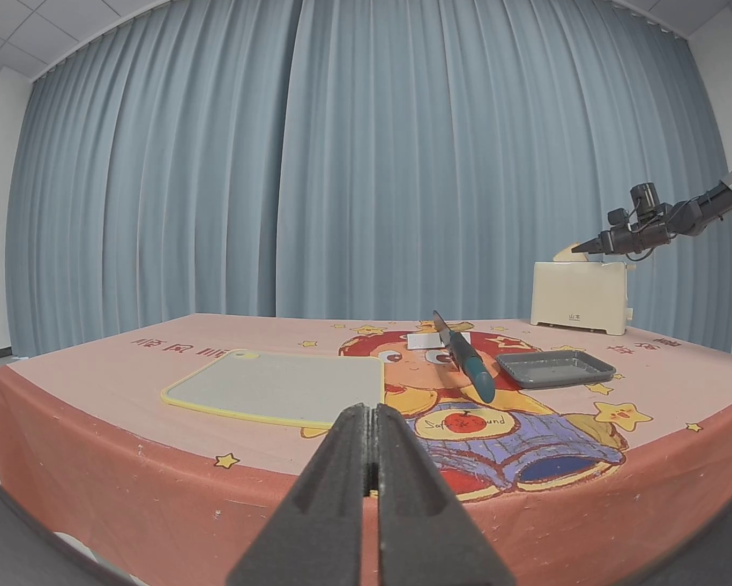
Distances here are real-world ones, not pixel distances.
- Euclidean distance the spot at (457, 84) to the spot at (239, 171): 43.7 inches.
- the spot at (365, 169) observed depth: 44.7 inches.
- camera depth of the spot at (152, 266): 48.9 inches.
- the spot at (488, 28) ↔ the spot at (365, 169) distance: 41.3 inches.
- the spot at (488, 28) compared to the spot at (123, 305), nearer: The spot at (488, 28).
